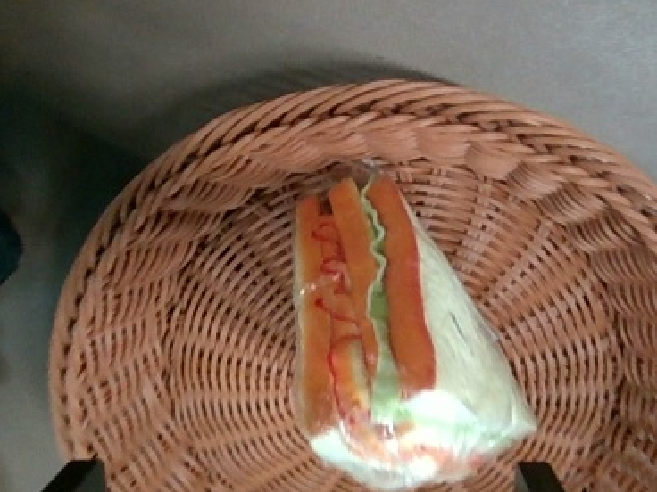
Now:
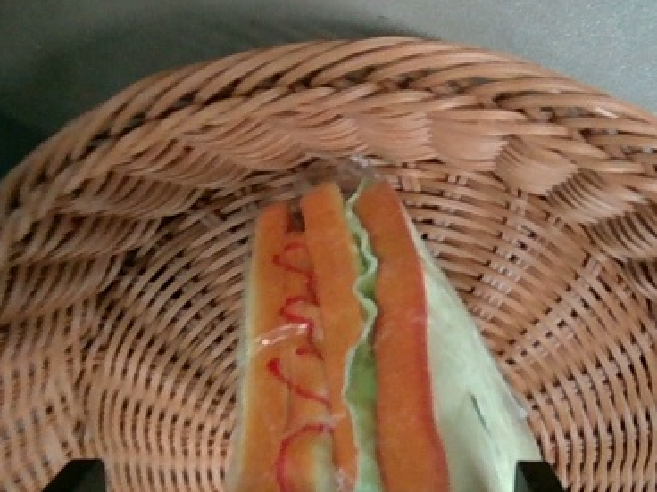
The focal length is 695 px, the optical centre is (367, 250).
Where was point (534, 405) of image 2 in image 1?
[506, 336]
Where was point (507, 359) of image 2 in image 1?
[484, 302]
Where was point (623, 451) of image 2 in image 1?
[577, 369]
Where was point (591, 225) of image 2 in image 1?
[539, 200]
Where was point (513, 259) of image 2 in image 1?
[483, 227]
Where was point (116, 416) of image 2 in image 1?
[194, 363]
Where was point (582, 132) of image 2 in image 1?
[518, 136]
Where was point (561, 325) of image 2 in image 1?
[522, 274]
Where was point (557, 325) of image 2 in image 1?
[519, 275]
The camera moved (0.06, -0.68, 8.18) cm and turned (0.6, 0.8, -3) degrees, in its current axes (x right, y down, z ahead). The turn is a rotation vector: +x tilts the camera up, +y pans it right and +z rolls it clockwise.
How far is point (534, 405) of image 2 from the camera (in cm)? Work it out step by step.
Same point in image 1: (506, 336)
Lens distortion: small
With the camera's turn undone = (506, 336) rotated by (-0.6, -0.8, 3) degrees = (491, 350)
Shift in y = 350 - 405 = -55 px
Pixels from centre = 350 - 250 = 100 px
Depth = (focal length · move down - pixels from centre · move ahead) / shift = (695 · (-0.68) - 100 · 8.18) / (-55) = (-472.6 - 818) / (-55) = -1290.6 / (-55) = 23.5 cm
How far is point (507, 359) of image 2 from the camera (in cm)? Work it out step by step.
Same point in image 1: (484, 302)
Lens distortion: small
With the camera's turn undone = (484, 302) rotated by (-0.6, -0.8, 3) degrees = (471, 315)
Shift in y = 315 - 359 = -44 px
Pixels from centre = 315 - 250 = 65 px
Depth = (focal length · move down - pixels from centre · move ahead) / shift = (695 · (-0.68) - 65 · 8.18) / (-44) = (-472.6 - 531.7) / (-44) = -1004.3 / (-44) = 22.8 cm
